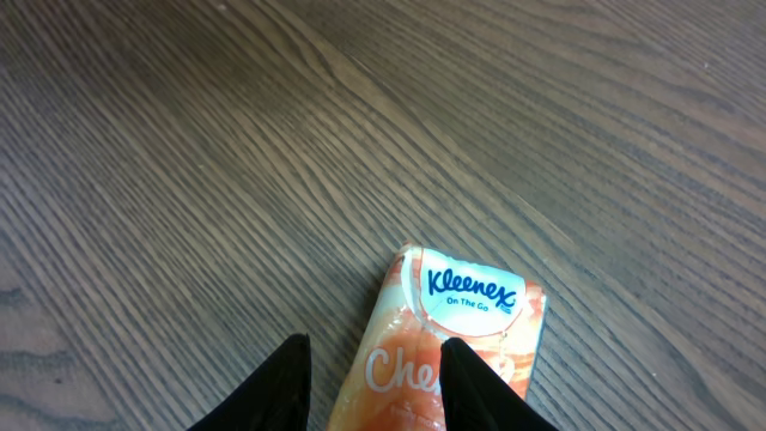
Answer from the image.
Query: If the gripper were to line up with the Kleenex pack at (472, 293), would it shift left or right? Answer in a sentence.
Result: To line up with the Kleenex pack at (472, 293), the gripper must shift right.
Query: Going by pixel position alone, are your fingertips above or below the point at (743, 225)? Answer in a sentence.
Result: The fingertips appear below the point at (743, 225) in the photo.
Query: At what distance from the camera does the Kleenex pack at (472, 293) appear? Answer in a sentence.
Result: The camera is separated from the Kleenex pack at (472, 293) by 4.8 inches.
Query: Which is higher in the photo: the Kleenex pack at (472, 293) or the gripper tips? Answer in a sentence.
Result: The Kleenex pack at (472, 293) is higher in the photo.
